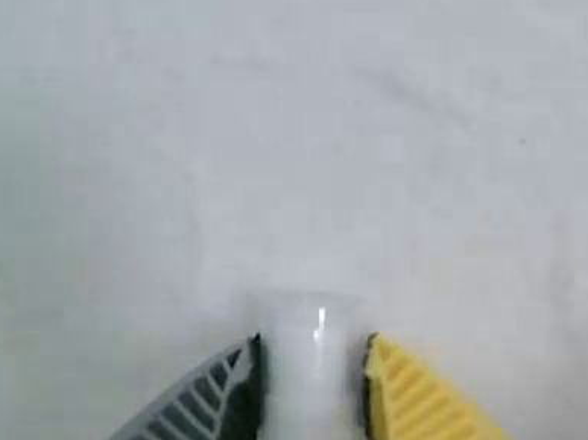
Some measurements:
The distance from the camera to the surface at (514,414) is 0.122 metres.
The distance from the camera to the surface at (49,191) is 0.153 metres.
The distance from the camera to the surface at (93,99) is 0.151 metres.
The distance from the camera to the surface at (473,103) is 0.126 metres.
